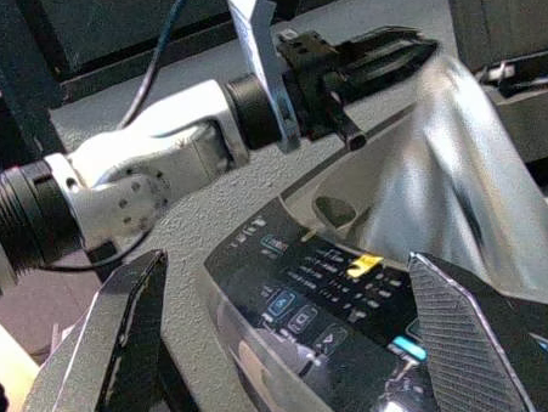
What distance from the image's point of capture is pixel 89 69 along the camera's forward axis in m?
0.556

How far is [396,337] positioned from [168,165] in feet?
0.505

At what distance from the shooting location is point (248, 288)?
1.071 feet

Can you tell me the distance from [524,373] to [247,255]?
0.267 metres

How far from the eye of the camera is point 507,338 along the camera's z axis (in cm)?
7.8

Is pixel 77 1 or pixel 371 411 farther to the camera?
pixel 77 1

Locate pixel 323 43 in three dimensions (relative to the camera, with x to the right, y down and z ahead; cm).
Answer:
(3.0, -10.0, 30.4)

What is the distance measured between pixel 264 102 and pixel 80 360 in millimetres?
235

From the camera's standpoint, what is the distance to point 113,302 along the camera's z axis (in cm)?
8.4

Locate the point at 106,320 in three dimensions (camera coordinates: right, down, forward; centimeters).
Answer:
(-2.8, 1.9, 8.0)

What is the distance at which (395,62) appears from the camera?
33.3 centimetres

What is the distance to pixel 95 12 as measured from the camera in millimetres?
552

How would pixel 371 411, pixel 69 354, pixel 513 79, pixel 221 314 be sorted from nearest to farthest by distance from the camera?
1. pixel 69 354
2. pixel 371 411
3. pixel 221 314
4. pixel 513 79

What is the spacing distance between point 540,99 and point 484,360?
0.482m

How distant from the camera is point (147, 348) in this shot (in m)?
0.089

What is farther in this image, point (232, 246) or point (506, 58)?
point (506, 58)

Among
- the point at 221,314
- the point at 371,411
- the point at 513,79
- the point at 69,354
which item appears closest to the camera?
the point at 69,354

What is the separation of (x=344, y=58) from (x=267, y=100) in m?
0.065

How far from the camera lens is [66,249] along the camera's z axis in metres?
0.263

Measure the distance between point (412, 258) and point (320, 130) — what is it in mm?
229

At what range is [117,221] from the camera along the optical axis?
26.9 centimetres

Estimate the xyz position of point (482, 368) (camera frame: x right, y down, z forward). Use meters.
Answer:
(0.033, 0.026, 0.081)

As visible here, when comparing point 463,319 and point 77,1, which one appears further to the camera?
point 77,1
